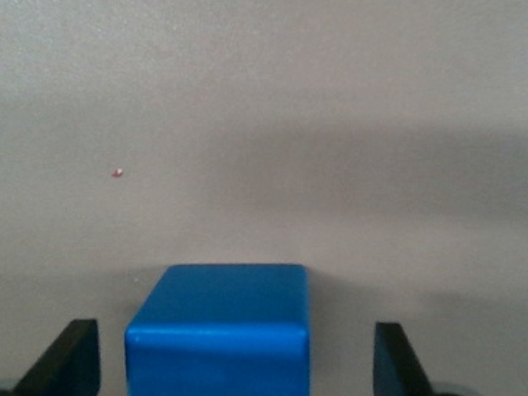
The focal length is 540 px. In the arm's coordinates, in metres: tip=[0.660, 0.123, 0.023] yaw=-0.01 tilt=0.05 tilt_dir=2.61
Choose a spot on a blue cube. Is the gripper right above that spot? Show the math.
Blue cube: pixel (220, 373)
Spot straight below the gripper: (241, 341)
Error right in the picture ≈ -0.003 m
Error up in the picture ≈ 0.000 m
Picture right, in the arm's axes = (cos(yaw), sin(yaw)) = (cos(-0.01), sin(-0.01)) = (1.000, -0.010)
Picture up, in the arm's axes = (-sin(yaw), cos(yaw)) = (0.010, 1.000)
Move = error right × picture right + error up × picture up = -0.003 × (1.000, -0.010) + 0.000 × (0.010, 1.000) = (-0.003, 0.000) m
Target = tip + move = (0.660, 0.123) + (-0.003, 0.000) = (0.657, 0.123) m
Distance to move = √((-0.003)² + 0.000²) = 0.003 m
Lined up (within 0.02 m)? 0.003 < 0.02, so yes
